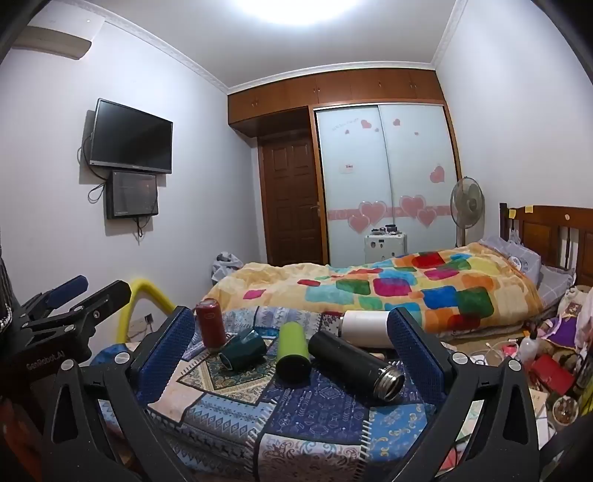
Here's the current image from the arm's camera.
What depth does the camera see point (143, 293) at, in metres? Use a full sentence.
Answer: Point (143, 293) lies at roughly 1.29 m from the camera.
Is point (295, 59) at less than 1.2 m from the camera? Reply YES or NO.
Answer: NO
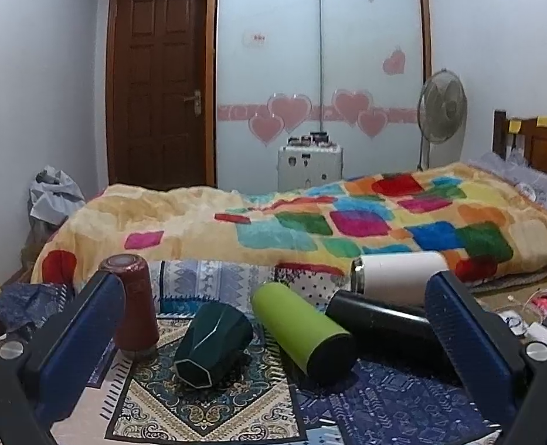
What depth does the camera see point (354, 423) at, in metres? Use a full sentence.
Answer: Point (354, 423) lies at roughly 0.30 m from the camera.
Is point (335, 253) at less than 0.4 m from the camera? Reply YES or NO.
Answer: NO
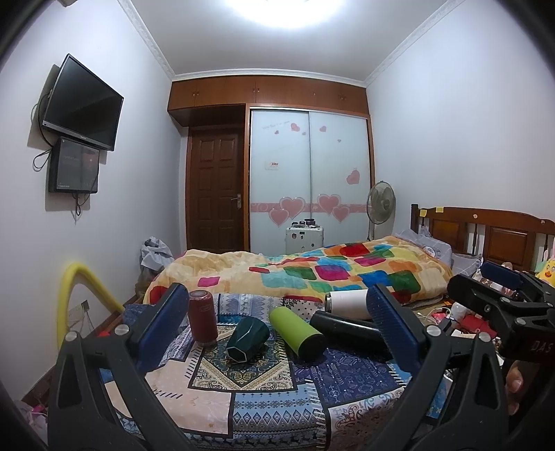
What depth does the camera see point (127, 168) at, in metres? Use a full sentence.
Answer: Point (127, 168) lies at roughly 1.45 m from the camera.
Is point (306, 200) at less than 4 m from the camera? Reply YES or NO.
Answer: YES
